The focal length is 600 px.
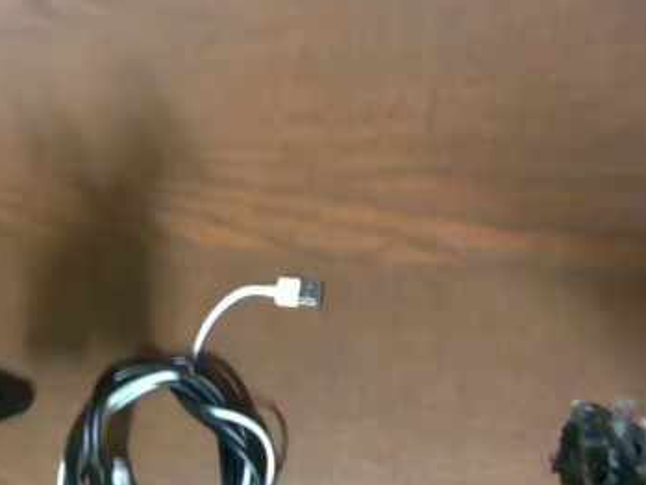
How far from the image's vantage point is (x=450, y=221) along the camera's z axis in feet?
1.110

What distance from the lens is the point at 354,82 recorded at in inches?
15.62

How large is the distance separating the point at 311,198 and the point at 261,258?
4.8 centimetres

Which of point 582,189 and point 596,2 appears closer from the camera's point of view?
point 582,189

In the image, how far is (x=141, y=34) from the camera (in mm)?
491

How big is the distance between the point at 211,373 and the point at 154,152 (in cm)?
17.9

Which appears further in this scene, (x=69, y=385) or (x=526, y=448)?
(x=69, y=385)

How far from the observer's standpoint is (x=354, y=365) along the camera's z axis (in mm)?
324

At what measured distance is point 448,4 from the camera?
394mm

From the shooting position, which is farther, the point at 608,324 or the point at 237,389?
the point at 237,389

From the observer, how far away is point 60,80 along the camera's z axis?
508 millimetres

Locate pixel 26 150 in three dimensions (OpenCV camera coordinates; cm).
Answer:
(-25.2, -7.8, 48.7)

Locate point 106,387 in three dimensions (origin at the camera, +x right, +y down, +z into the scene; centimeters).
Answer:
(-12.9, 8.6, 34.3)

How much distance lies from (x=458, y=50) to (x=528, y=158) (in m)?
0.087

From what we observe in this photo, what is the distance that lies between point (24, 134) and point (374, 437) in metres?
0.393

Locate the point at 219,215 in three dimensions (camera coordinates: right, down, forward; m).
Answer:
(-0.069, -0.018, 0.392)

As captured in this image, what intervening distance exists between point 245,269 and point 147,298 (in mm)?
73

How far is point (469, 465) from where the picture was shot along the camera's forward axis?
0.945 ft

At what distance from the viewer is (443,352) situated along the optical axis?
312mm

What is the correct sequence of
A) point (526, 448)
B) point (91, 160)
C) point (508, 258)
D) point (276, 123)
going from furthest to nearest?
point (91, 160) → point (276, 123) → point (508, 258) → point (526, 448)

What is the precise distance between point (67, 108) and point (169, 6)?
4.75 inches

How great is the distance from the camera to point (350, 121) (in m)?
0.385

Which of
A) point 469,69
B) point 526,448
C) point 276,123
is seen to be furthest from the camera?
point 276,123
